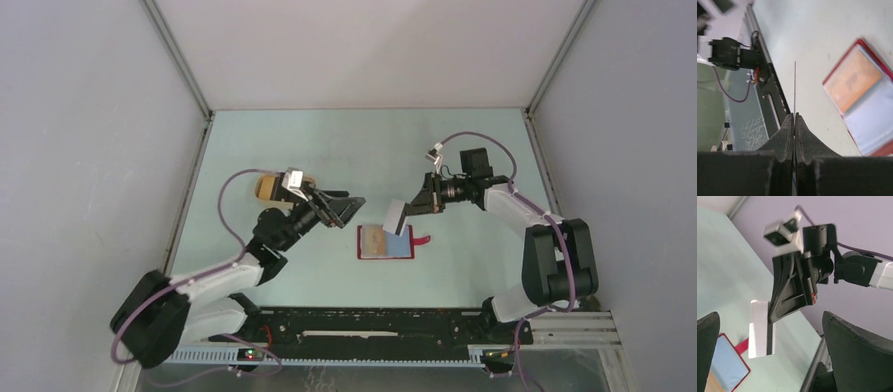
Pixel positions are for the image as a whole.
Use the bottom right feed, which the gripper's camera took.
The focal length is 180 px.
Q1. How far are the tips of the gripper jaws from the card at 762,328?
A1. The card at 762,328 is 12.9cm away.

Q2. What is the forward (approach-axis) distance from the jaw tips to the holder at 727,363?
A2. 3.3cm forward.

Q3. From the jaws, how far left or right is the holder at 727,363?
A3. Around 8.7cm to the left.

